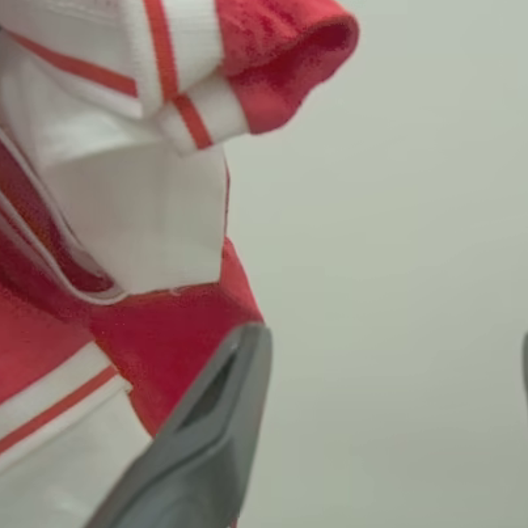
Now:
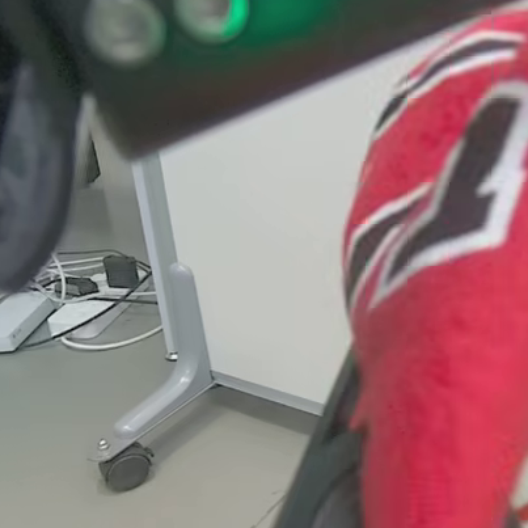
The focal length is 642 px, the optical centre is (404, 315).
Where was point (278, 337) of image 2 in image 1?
hidden
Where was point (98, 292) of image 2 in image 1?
out of view
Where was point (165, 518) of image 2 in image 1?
out of view
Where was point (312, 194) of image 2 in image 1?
hidden
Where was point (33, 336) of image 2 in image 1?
out of view
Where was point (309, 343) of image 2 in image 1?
hidden
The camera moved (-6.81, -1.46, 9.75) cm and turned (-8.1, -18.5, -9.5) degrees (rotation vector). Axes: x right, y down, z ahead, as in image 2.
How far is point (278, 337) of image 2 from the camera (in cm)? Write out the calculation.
In image 1: hidden, so can't triangulate
Depth ~ 83.8 cm
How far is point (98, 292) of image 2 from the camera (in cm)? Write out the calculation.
In image 1: out of view, so can't triangulate
Depth ~ 129.2 cm
